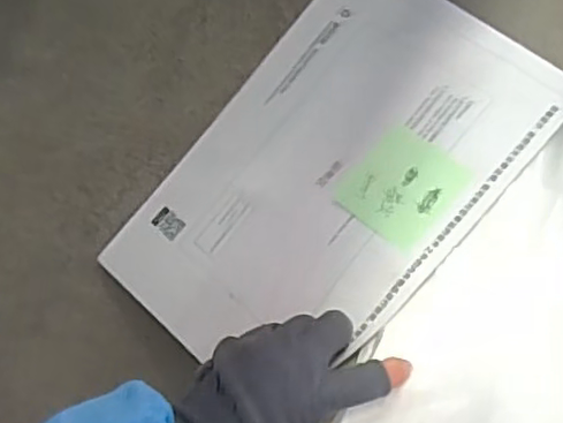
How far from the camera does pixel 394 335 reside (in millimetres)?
478

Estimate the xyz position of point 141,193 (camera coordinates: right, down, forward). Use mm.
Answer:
(-111, -14, 581)

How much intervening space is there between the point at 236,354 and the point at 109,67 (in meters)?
0.30

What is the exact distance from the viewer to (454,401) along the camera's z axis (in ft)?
1.36

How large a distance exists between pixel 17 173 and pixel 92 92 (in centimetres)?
8.9

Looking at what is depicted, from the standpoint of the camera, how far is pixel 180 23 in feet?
1.96

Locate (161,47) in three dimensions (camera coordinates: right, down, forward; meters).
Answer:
(-0.097, -0.134, 0.599)

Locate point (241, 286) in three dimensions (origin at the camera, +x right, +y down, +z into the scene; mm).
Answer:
(-29, 55, 527)

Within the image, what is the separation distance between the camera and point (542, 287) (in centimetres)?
45.8

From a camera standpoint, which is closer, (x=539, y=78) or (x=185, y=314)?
(x=539, y=78)

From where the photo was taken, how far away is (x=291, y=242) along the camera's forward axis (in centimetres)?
51.6

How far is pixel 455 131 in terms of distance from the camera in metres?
0.50

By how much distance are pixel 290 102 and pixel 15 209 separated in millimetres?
241

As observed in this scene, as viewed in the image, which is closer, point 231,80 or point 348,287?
point 348,287

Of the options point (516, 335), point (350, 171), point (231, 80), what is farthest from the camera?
point (231, 80)

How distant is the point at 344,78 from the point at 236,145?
100mm

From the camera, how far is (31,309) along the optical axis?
0.59 meters

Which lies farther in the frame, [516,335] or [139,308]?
[139,308]

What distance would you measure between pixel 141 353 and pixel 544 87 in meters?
0.36

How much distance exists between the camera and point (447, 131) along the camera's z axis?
499mm

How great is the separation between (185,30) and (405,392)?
1.132 ft

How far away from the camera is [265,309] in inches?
20.11

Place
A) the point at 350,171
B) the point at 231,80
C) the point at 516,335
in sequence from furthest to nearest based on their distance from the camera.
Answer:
the point at 231,80, the point at 350,171, the point at 516,335
